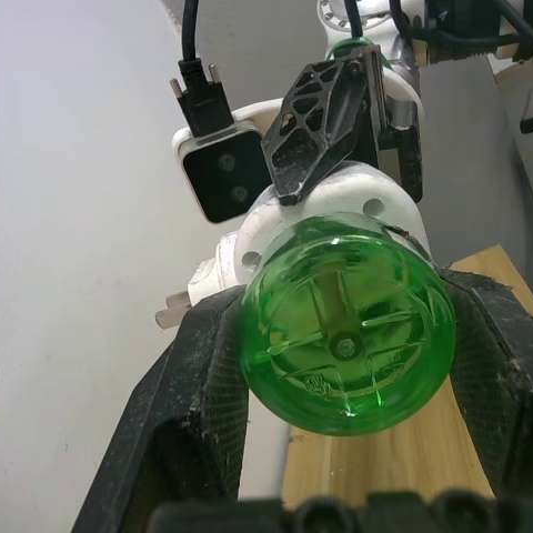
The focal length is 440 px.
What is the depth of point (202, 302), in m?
0.094
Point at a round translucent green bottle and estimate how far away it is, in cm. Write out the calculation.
Pixel: (347, 319)
Opposite edges: (241, 324), (454, 324)
Size in the image = 454 - 241 = 213 px
Physical size ≈ 4.3 cm
Distance = focal length · physical size / size in the image = 440 · 4.3 / 213 = 8.9 cm
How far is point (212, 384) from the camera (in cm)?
6.8
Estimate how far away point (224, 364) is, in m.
0.077
